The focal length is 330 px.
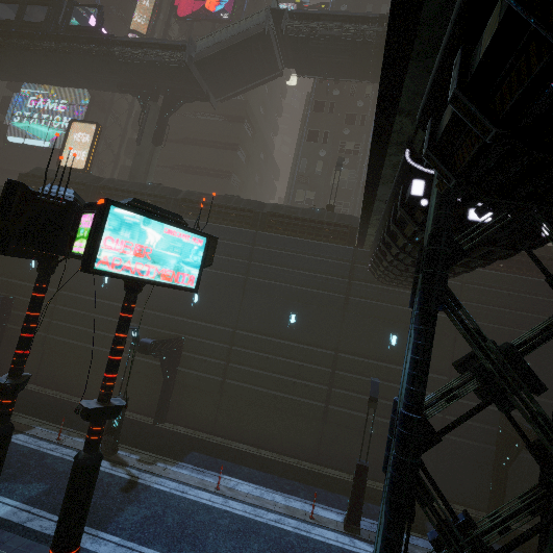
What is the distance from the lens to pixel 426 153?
4.81m

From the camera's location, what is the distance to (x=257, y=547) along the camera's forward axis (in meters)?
11.4

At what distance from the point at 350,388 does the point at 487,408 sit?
6.92 meters

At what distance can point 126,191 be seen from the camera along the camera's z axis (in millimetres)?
22811

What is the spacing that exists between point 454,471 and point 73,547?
16664mm

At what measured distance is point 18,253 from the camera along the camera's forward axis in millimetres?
7724

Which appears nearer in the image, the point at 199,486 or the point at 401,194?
the point at 401,194

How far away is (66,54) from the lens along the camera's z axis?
1028 inches

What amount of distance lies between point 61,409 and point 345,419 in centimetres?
1532

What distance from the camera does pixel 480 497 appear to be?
16.3 meters

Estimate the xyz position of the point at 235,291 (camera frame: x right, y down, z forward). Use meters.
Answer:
(-2.36, 0.83, 20.12)

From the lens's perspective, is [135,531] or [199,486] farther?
[199,486]

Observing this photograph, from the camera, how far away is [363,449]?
17.7 meters

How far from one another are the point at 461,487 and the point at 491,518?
13856mm

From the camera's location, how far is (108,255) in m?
6.99

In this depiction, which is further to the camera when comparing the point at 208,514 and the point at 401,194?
the point at 208,514

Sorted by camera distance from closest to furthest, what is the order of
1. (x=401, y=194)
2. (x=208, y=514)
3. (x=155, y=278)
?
(x=401, y=194), (x=155, y=278), (x=208, y=514)

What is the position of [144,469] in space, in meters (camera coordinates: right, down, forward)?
(-5.53, 8.10, 14.77)

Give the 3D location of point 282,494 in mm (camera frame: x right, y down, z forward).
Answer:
(318, 9354, 14692)

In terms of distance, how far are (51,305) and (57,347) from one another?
2.69 m

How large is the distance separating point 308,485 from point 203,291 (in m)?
11.7

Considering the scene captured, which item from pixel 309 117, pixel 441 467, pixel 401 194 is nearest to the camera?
pixel 401 194

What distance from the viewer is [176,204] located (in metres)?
21.9
